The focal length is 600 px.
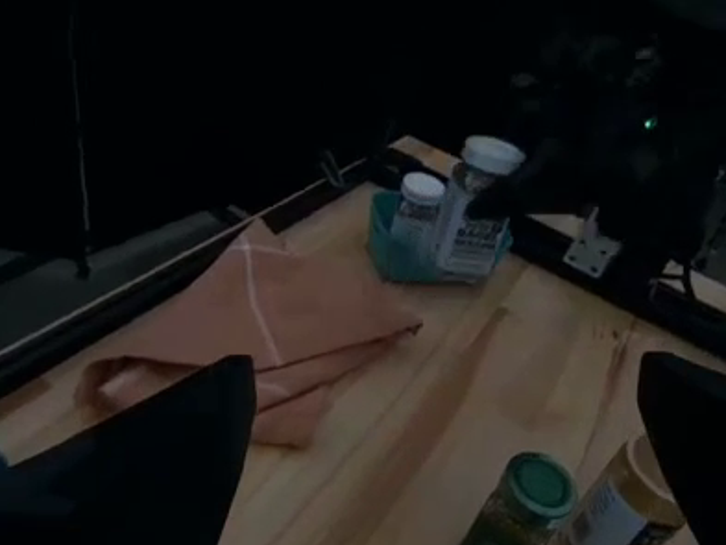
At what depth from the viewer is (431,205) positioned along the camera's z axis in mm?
617

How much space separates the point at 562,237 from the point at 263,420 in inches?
19.91

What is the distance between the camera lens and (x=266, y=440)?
18.06 inches

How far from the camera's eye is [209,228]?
212.2 cm

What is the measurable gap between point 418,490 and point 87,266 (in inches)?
64.73

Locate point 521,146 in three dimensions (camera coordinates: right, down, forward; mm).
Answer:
(119, -94, 441)

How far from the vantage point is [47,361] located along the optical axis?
0.47 metres

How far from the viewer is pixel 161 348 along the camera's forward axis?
18.79 inches

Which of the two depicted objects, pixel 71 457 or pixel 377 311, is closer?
pixel 71 457

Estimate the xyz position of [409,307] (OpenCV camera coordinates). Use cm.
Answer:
(4.9, 3.7, 63.1)

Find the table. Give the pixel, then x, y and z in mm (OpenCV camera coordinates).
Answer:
[438, 375], at (72, 97, 560)

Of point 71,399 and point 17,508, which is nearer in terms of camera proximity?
point 17,508

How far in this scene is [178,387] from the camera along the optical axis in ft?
0.30

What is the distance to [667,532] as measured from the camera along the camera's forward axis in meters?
0.37

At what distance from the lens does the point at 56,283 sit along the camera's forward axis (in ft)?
5.82

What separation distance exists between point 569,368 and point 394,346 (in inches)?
7.43

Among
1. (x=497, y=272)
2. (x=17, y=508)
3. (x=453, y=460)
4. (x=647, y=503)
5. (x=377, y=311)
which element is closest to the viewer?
(x=17, y=508)

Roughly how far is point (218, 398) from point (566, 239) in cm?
76.4
